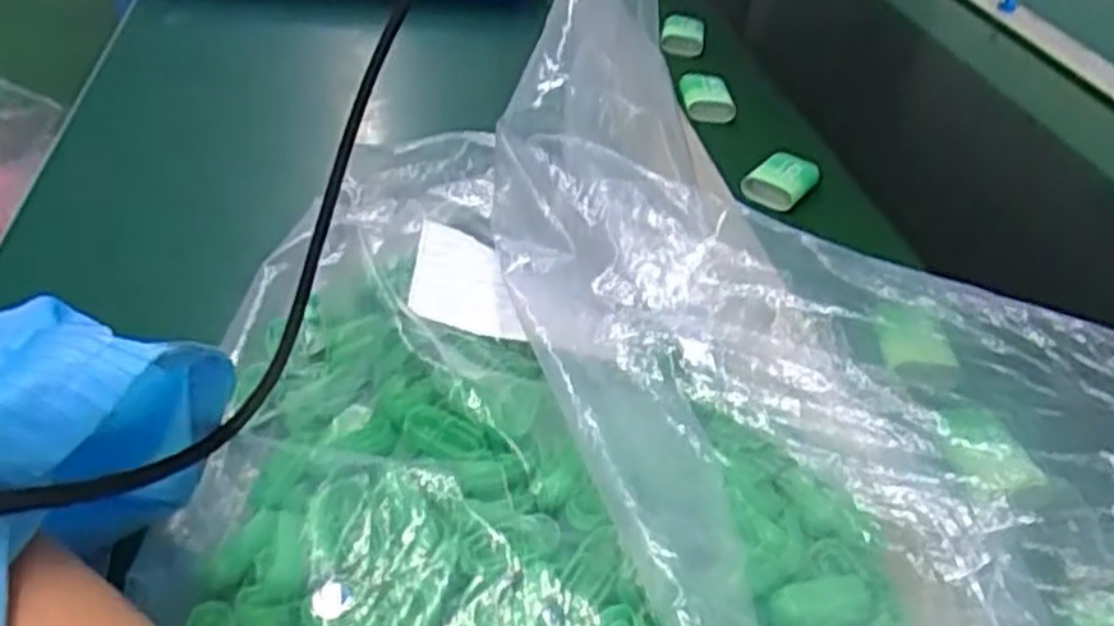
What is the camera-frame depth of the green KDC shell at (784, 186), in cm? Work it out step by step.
Edges: (757, 204), (804, 159)
True span across the view ≈ 4.2 cm
Span in pixels = √((804 - 757)² + (204 - 159)²) = 65 px
Focal length ≈ 930 px
Distance from the camera = focal length · true span / span in pixels = 930 · 4.2 / 65 = 60.1 cm
